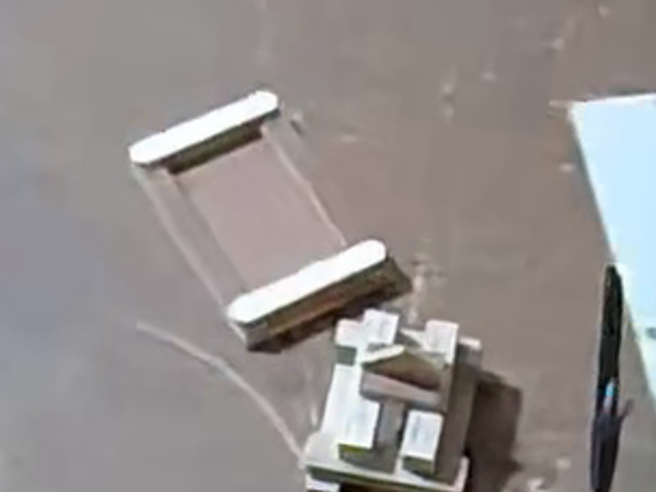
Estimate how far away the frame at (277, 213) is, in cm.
84.7
